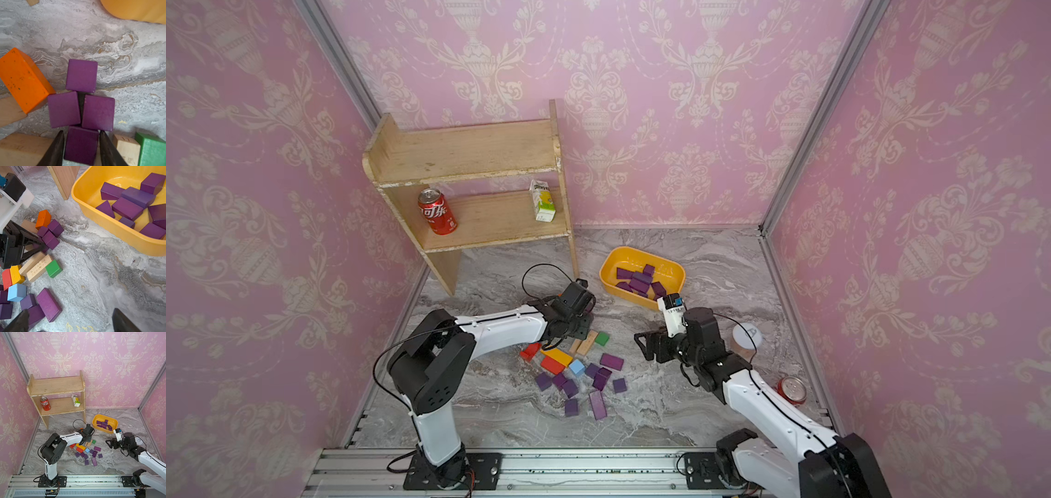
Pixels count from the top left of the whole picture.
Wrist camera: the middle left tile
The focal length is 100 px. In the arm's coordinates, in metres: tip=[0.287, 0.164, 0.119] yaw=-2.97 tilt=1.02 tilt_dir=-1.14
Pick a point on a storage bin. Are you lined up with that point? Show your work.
Storage bin: at (128, 240)
Going straight down, the gripper lands at: (93, 316)
Error right in the picture ≈ 0.081 m
Error up in the picture ≈ 0.109 m
Picture right, in the arm's axes = (cos(yaw), sin(yaw)) = (cos(-2.97), sin(-2.97)) = (-0.985, -0.171)
Picture up, in the arm's axes = (-sin(yaw), cos(yaw)) = (0.171, -0.985)
Move = error right × picture right + error up × picture up = 0.081 × (-0.985, -0.171) + 0.109 × (0.171, -0.985) = (-0.061, -0.121) m
Goal = tip + move = (0.287, 0.164) + (-0.061, -0.121) = (0.226, 0.043) m
Distance to move = √((-0.061)² + (-0.121)²) = 0.136 m
Lined up (within 0.02 m)? 0.136 ≥ 0.02, so no
